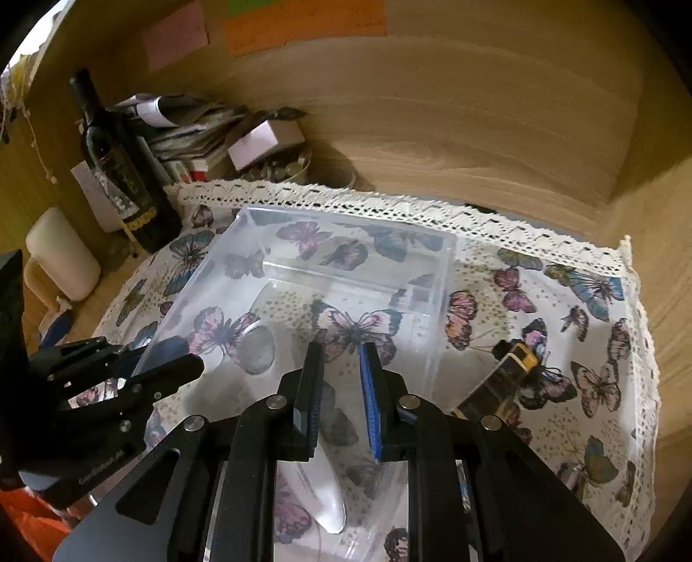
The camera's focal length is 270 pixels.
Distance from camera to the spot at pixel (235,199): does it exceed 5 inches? Yes.
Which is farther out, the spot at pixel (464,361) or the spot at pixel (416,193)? The spot at pixel (416,193).
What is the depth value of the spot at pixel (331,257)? About 10.0 inches.
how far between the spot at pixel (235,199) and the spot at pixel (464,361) About 11.5 inches.
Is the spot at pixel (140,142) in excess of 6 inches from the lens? Yes.
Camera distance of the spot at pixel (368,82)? About 9.3 inches.
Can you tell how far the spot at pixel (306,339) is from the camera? About 8.1 inches.
